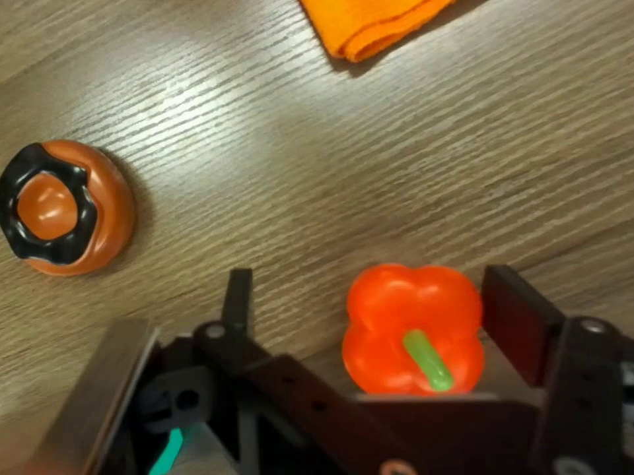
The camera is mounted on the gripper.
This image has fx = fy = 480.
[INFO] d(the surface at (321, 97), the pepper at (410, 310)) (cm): 10.0
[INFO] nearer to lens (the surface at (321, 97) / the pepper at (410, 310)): pepper at (410, 310)
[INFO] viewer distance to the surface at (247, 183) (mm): 217
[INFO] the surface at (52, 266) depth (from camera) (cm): 20.3
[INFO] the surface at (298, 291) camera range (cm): 21.9
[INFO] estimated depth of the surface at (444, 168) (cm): 21.0
